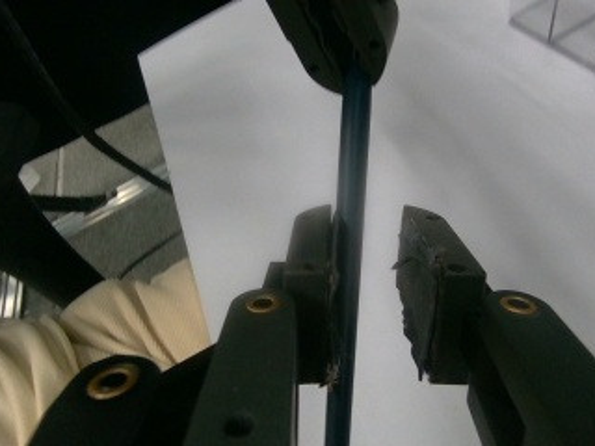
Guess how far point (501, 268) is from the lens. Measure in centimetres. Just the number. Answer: 19.6
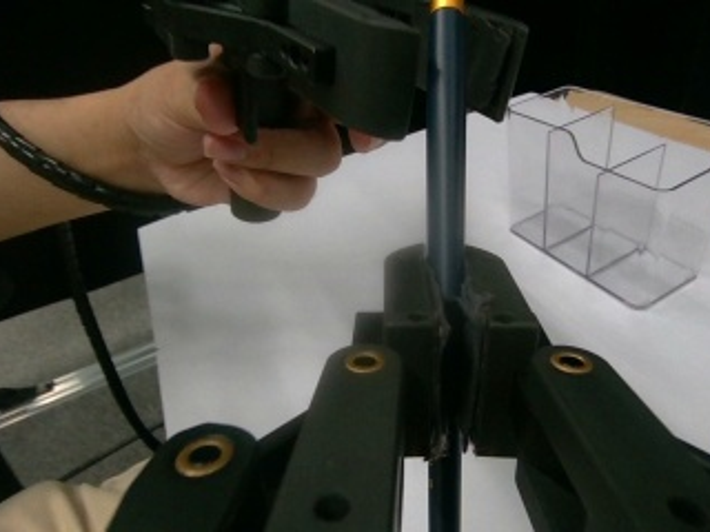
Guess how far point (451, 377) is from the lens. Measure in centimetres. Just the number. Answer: 8.6
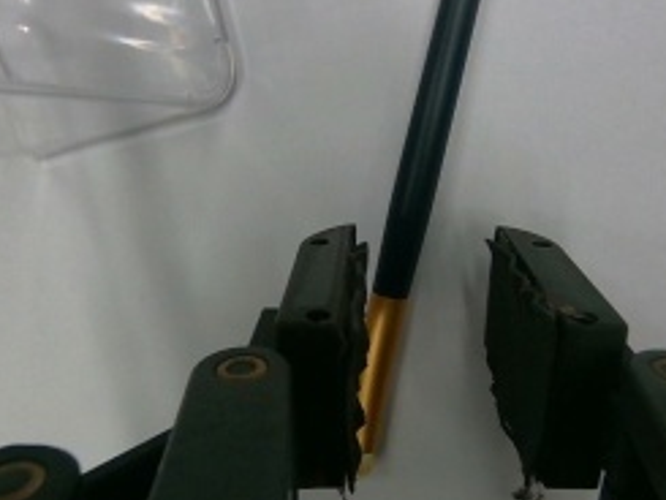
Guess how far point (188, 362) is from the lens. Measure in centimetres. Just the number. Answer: 14.1
